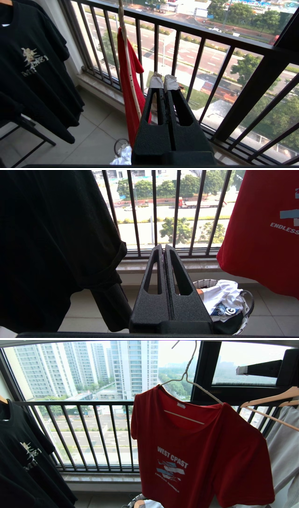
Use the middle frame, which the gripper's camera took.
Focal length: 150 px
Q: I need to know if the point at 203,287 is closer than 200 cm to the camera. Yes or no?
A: Yes.
